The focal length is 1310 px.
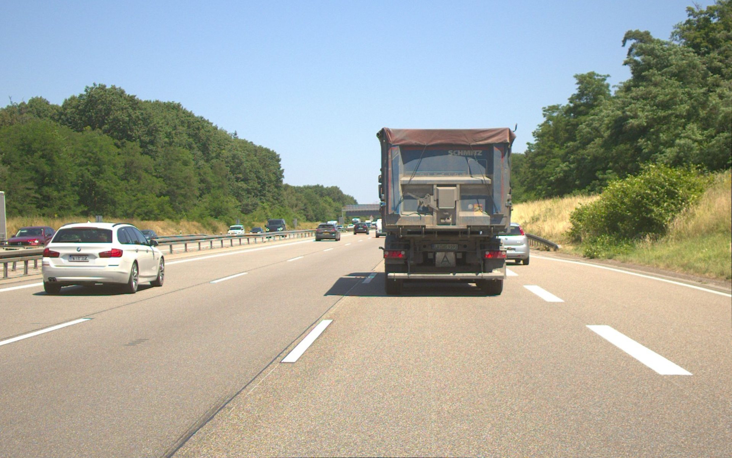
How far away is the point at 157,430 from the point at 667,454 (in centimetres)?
365

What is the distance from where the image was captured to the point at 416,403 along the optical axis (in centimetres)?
1100

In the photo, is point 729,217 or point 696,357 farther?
point 729,217

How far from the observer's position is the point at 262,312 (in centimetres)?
2184

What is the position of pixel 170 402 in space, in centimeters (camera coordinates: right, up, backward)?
(-163, -149, -1105)

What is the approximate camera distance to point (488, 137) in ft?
80.2

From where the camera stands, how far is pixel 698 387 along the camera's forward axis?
12.1 m

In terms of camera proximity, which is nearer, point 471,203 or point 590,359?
point 590,359

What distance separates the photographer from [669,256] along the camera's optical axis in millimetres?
42611

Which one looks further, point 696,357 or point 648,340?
point 648,340

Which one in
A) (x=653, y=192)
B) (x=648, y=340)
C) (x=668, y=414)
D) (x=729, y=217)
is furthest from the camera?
(x=653, y=192)

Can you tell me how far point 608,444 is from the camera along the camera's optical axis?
29.2 ft

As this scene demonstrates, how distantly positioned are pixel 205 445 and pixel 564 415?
3.03 meters

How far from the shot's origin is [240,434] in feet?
31.2

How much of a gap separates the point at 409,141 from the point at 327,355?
33.0 ft

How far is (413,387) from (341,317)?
28.5ft

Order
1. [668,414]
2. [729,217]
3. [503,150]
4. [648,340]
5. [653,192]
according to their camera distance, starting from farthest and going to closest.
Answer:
[653,192] > [729,217] > [503,150] > [648,340] > [668,414]

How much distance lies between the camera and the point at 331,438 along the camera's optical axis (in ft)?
30.4

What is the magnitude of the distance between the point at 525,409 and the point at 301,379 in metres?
2.77

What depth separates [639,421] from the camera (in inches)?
395

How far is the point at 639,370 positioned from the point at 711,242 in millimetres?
28687

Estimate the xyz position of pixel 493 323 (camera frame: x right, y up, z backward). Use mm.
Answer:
(1930, -1470, -19480)

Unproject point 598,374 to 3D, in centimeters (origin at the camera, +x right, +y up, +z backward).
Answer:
(237, -150, -1316)
